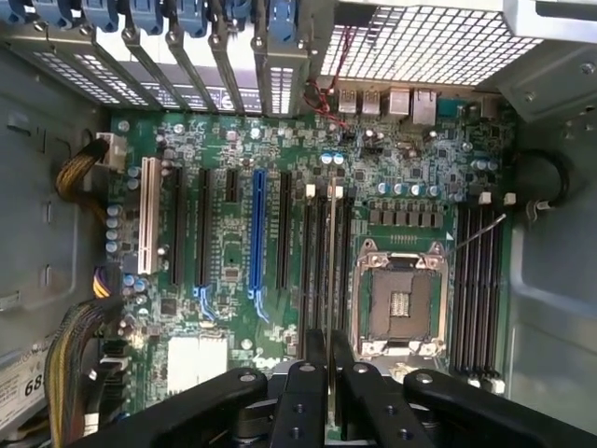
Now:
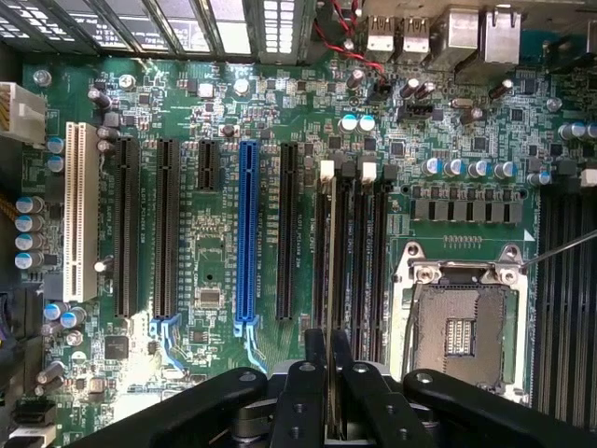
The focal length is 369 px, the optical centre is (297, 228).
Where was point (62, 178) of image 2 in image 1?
[137, 193]
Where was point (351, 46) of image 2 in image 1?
[328, 109]
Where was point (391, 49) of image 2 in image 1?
[354, 111]
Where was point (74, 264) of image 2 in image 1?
[145, 249]
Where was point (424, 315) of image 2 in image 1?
[376, 289]
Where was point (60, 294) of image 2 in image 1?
[134, 269]
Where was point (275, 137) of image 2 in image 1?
[277, 167]
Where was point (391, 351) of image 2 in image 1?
[353, 312]
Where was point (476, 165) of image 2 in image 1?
[412, 188]
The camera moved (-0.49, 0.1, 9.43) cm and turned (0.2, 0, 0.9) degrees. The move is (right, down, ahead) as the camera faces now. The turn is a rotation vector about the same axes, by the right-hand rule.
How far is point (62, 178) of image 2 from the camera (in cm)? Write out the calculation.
Same point in image 1: (137, 193)
Lens distortion: small
Without the rotation = (137, 193) rotated by (-0.2, 0, -0.9) degrees = (137, 197)
Parallax in x = 137 - 62 = 75 px
Pixels from centre = 137 - 297 = -160 px
Depth = (focal length * move right - pixels from centre * move ahead) / parallax = (369 * (-0.49) - (-160) * 9.43) / 75 = (-180.81 - (-1508.8)) / 75 = 1327.99 / 75 = 17.7 cm
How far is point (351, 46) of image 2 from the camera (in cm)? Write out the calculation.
Same point in image 1: (328, 109)
Lens distortion: small
Without the rotation = (328, 109) rotated by (-0.2, 0, -0.9) degrees = (326, 110)
Parallax in y = 110 - 46 = 64 px
Pixels from centre = 110 - 228 = -118 px
Depth = (focal length * move down - pixels from centre * move ahead) / parallax = (369 * 0.1 - (-118) * 9.43) / 64 = (36.9 - (-1112.74)) / 64 = 1149.64 / 64 = 18.0 cm
